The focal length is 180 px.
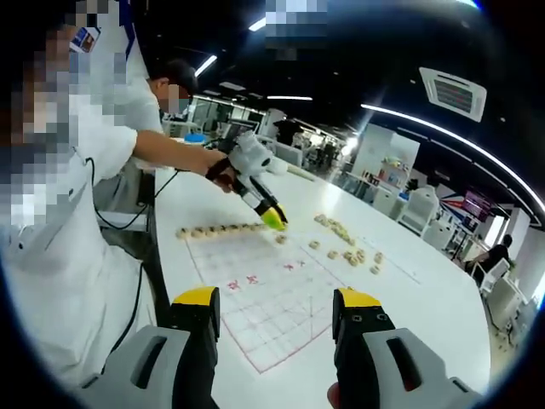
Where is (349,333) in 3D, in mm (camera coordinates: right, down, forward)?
(32, 55, 60)

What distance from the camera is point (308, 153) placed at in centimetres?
492.4

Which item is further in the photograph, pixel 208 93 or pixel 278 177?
pixel 208 93

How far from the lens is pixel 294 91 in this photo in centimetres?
414.0

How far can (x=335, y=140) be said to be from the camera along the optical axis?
4741mm

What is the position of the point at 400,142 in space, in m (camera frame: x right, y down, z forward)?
(2.997, -1.568, 3.342)

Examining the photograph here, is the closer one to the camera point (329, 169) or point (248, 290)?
point (248, 290)

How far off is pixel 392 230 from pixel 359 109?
4.523 meters

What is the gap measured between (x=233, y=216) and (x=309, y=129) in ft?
16.764

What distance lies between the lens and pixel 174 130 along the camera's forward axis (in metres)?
4.205

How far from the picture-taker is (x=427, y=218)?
1.847 meters

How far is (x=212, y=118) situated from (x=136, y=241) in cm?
548.8

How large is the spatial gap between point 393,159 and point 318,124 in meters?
2.390

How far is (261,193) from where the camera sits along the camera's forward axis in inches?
15.54

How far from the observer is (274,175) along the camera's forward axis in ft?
3.431

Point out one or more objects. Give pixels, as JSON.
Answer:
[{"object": "white shirt", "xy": [60, 221]}]

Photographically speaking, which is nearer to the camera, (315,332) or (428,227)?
(315,332)

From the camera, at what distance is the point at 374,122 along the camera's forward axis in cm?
421.6
